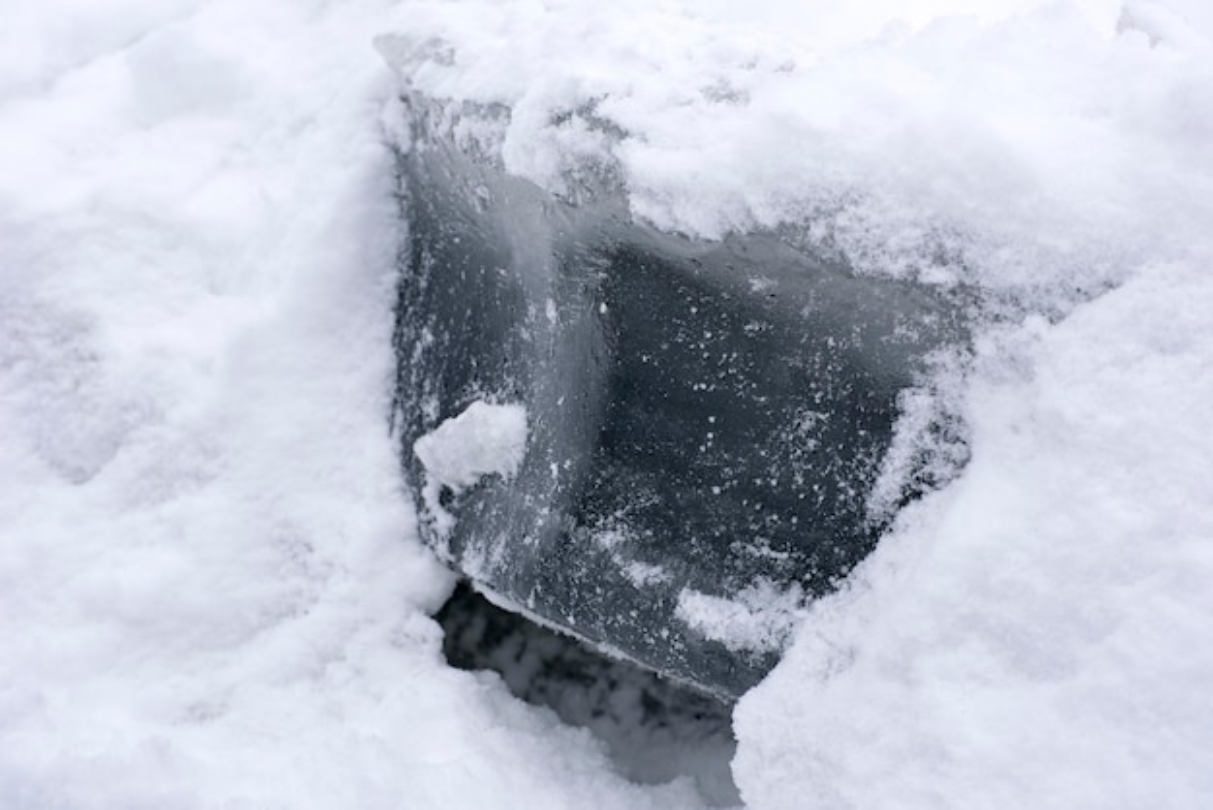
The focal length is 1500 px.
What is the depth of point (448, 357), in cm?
109.7
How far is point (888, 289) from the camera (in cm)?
88.8
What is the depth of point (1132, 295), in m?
0.832
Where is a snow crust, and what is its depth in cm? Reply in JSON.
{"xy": [469, 452], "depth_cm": 105.5}
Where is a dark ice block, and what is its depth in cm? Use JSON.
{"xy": [646, 405], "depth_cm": 97.5}
